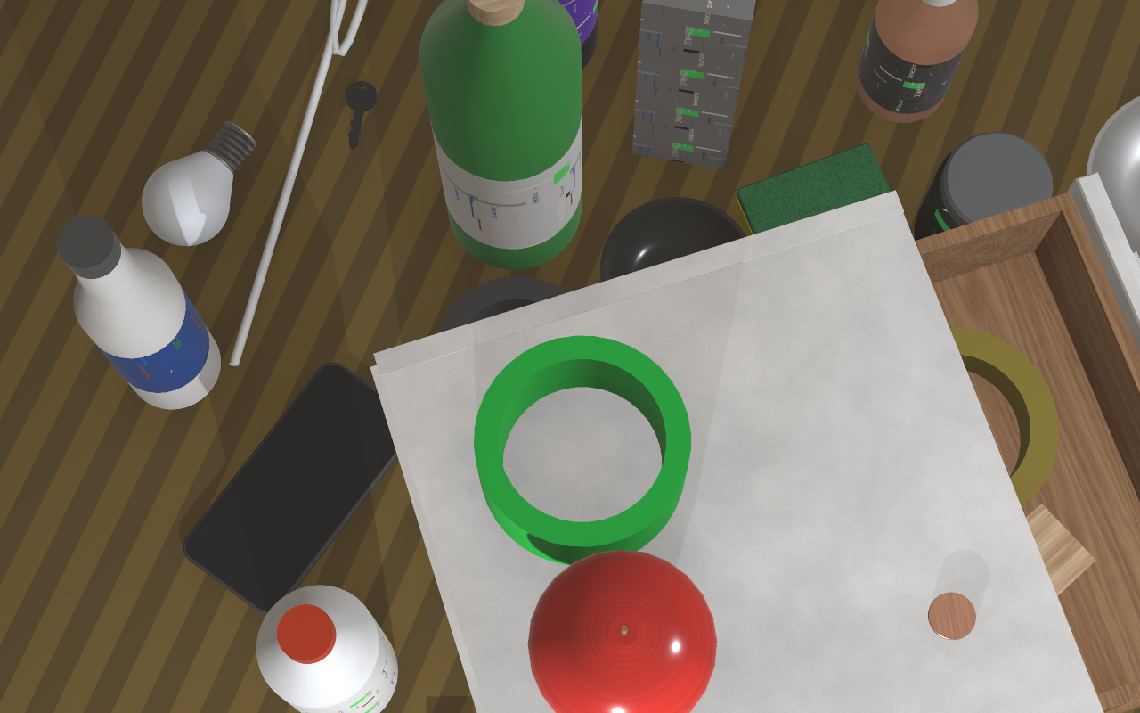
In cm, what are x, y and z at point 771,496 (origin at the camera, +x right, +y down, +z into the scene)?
(9.6, 6.6, 91.6)

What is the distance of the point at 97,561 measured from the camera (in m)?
1.205

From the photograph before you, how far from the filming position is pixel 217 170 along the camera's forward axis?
123.3 centimetres

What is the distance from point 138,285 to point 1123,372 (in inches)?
20.83

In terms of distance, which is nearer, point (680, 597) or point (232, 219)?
point (680, 597)

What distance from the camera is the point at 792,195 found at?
48.62 inches

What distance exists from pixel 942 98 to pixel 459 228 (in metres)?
0.332

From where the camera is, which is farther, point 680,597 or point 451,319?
point 451,319

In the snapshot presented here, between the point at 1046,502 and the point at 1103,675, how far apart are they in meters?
0.092

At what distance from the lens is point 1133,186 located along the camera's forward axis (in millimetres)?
1267

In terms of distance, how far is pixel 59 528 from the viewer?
3.973ft

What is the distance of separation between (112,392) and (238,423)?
84 millimetres

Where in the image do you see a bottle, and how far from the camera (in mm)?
(326,653), 1028 mm

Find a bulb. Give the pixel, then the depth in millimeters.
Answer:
(196,189), 1218 millimeters

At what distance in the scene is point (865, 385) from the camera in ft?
3.055

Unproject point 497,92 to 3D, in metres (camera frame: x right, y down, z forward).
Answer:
(-0.038, -0.139, 1.018)

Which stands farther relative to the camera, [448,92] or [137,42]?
[137,42]

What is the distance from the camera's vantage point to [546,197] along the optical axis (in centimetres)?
115.1

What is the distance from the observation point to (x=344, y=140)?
4.213 ft
